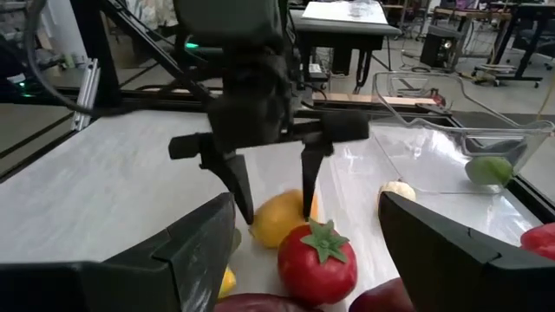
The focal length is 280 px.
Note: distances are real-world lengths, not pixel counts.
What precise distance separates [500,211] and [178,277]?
44.8 centimetres

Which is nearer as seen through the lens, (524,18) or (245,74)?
(245,74)

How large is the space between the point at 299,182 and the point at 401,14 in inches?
191.71

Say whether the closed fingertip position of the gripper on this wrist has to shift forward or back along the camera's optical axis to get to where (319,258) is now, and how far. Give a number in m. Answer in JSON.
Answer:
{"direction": "forward", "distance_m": 0.121}

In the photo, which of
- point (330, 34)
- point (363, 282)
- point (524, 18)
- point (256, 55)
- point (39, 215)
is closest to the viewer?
point (256, 55)

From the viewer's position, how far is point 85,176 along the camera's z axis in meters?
0.41

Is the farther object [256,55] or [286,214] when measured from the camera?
[286,214]

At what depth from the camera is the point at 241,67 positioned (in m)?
0.21

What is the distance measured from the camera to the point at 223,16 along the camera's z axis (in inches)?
6.45

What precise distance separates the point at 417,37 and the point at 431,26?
0.31 metres

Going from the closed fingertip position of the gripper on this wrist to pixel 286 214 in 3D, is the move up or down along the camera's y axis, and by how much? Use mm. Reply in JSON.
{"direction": "down", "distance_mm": 39}

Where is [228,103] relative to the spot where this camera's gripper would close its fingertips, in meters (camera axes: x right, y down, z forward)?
(-0.044, -0.054, 0.072)

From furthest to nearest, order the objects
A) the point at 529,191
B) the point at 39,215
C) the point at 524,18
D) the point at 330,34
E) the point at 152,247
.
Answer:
the point at 524,18 > the point at 330,34 > the point at 529,191 > the point at 39,215 > the point at 152,247

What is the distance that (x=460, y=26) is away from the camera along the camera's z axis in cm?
400.6

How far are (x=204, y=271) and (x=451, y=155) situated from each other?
1.757 feet

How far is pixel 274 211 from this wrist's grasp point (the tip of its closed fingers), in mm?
188

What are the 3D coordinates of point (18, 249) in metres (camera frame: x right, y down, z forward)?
(-0.281, 0.097, 0.298)

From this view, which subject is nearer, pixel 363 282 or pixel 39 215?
pixel 363 282

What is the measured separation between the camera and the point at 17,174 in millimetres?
408

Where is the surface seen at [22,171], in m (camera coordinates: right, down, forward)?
(-0.386, 0.019, 0.417)

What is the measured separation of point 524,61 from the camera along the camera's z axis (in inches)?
150.69

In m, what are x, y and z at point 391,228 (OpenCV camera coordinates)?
(0.038, 0.024, 0.094)

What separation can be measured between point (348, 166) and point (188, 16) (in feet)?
1.16

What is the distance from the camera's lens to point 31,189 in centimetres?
38.3

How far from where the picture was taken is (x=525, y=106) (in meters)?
3.12

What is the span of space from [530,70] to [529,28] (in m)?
0.66

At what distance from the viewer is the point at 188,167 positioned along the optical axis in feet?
1.45
